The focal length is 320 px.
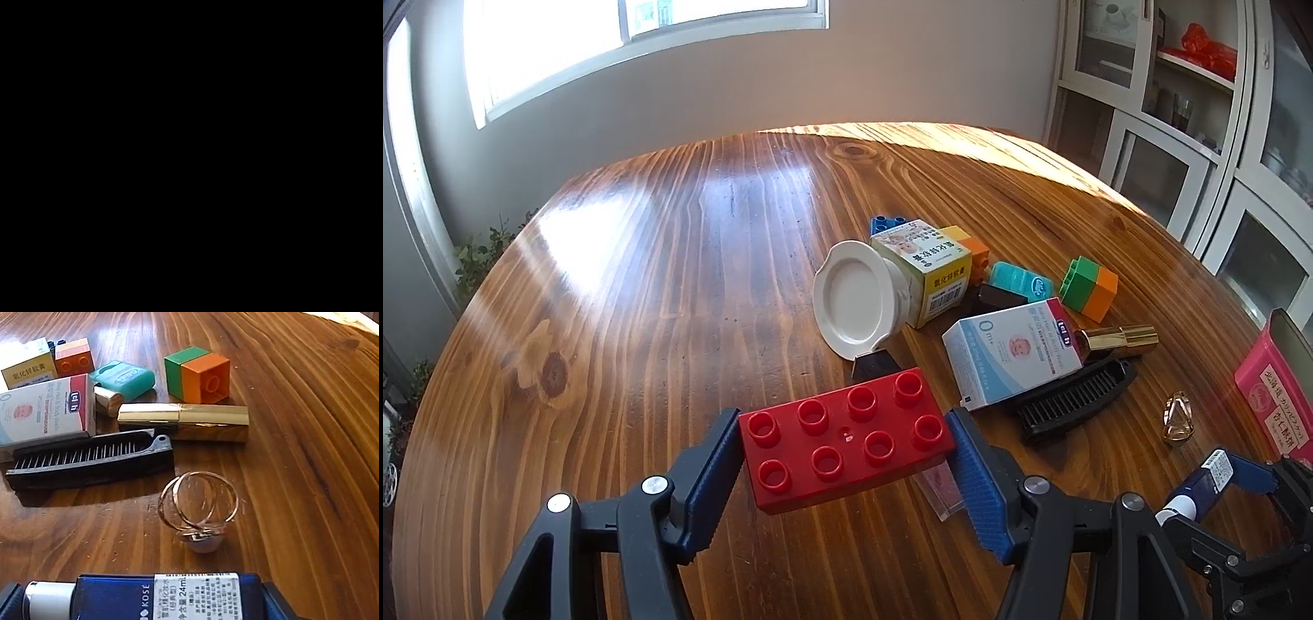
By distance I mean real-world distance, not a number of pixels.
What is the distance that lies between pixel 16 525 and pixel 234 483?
0.125 metres

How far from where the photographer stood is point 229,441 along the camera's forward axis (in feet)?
0.662

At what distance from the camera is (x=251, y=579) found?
107mm

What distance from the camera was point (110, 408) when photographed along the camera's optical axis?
21.6cm

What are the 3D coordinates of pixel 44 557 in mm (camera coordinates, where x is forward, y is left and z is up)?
(142, 72, -46)

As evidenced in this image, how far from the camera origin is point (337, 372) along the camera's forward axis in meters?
0.279

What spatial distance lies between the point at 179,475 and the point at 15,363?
0.163 metres

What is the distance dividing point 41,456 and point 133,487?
0.061m

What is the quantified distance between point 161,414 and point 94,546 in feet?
0.289

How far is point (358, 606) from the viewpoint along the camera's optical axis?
0.121 meters

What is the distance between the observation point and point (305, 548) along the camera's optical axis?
0.145 metres

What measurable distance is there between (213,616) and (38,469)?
127 millimetres

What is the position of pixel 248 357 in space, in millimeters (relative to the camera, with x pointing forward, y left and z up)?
(295, -60, 106)

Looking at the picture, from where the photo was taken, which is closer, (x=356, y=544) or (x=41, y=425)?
(x=356, y=544)

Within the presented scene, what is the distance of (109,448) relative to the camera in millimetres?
182

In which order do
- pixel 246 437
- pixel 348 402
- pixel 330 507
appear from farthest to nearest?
pixel 348 402
pixel 246 437
pixel 330 507

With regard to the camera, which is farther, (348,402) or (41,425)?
(348,402)

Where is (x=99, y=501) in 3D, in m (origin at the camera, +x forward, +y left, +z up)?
(0.169, 0.049, -0.019)

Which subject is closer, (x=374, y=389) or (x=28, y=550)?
(x=28, y=550)

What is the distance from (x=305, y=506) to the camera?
0.536 ft

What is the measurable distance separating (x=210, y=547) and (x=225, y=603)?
1.54 inches

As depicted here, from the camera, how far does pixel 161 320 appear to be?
39.1cm

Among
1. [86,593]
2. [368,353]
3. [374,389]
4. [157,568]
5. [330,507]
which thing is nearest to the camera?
[86,593]
